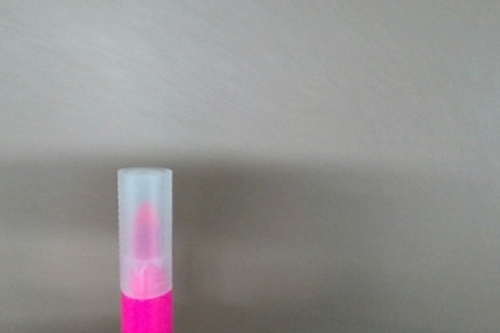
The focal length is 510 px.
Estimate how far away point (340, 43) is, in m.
0.20
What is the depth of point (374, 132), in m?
0.21
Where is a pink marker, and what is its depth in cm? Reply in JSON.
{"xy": [145, 209], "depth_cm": 14.2}
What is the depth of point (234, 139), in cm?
20.8
